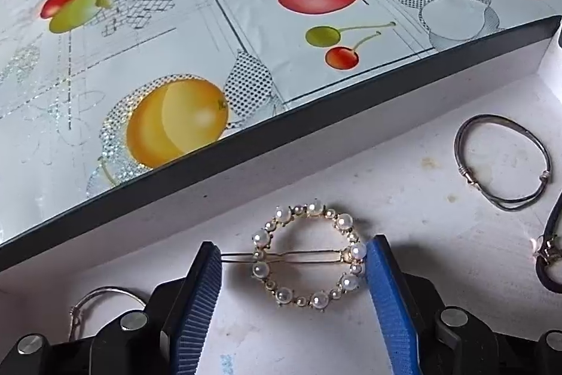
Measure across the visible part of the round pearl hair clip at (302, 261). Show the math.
Actual span ≈ 4.0 cm
Edge pixels: (268, 292), (352, 217)
Span in pixels = √((352 - 268)² + (292 - 217)²) = 113 px
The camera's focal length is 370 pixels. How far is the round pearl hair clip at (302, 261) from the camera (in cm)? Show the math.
Distance from the camera = focal length × actual span / span in pixels = 370 × 4.0 / 113 = 13.1 cm
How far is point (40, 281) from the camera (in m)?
0.116
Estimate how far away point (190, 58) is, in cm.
19.1
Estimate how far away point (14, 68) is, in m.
0.209
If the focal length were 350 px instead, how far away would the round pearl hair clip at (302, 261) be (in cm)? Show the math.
Distance from the camera = focal length × actual span / span in pixels = 350 × 4.0 / 113 = 12.4 cm
